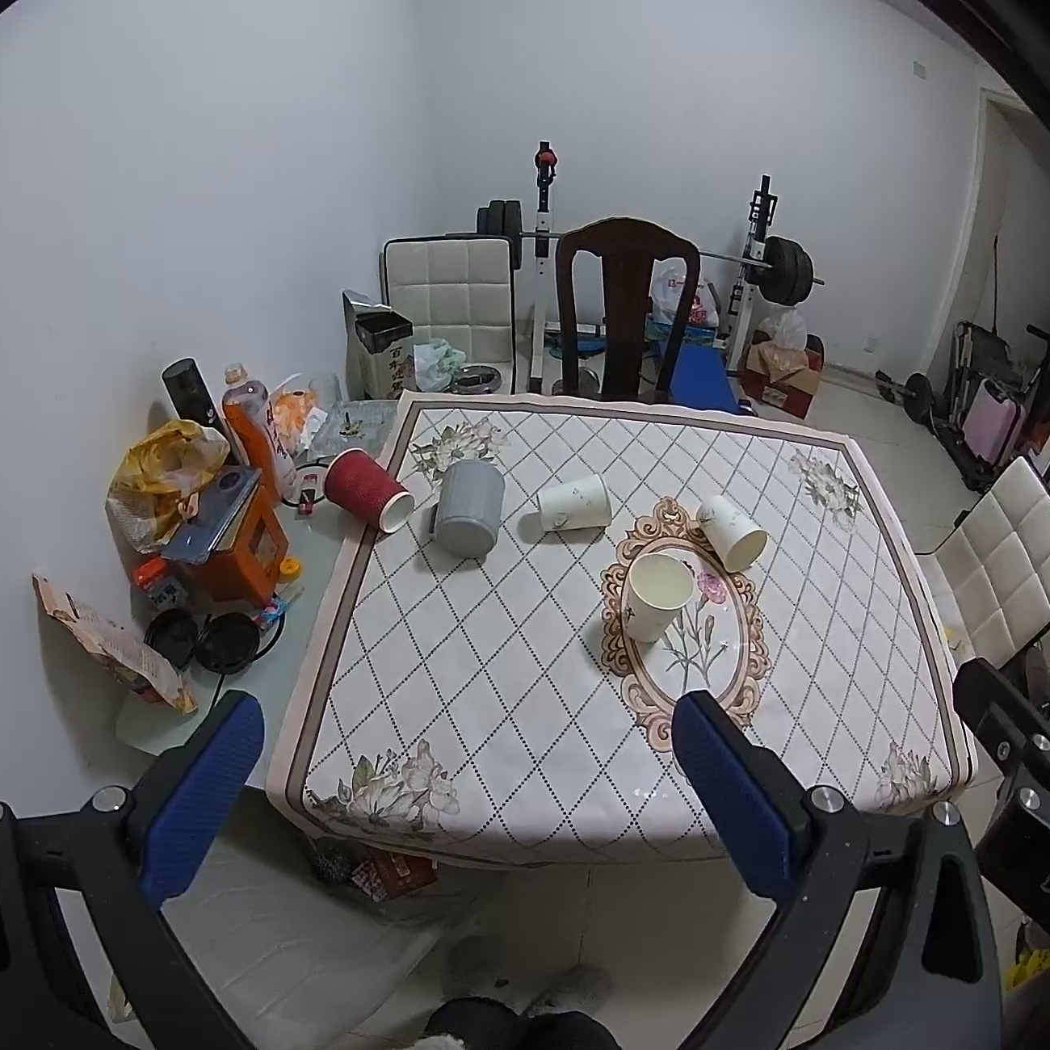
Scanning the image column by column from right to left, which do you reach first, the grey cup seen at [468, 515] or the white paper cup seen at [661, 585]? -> the white paper cup
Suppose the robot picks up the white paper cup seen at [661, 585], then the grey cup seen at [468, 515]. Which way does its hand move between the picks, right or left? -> left
